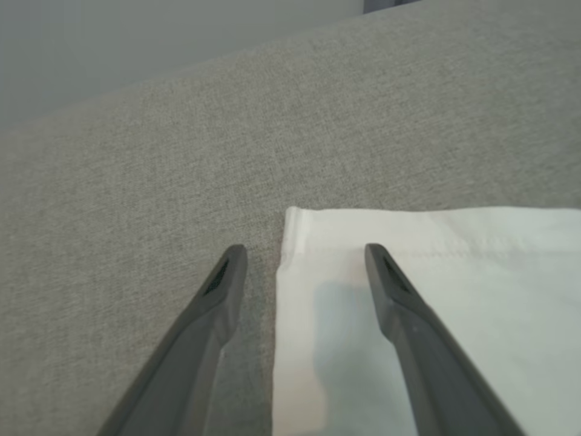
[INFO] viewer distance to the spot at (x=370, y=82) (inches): 5.9
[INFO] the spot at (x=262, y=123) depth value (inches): 5.9
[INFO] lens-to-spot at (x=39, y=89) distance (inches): 15.6
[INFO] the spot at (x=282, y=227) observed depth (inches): 4.8
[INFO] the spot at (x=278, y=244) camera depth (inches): 4.7
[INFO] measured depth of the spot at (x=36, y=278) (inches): 5.2
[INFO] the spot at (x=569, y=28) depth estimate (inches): 5.8
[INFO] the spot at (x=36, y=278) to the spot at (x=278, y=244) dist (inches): 4.2
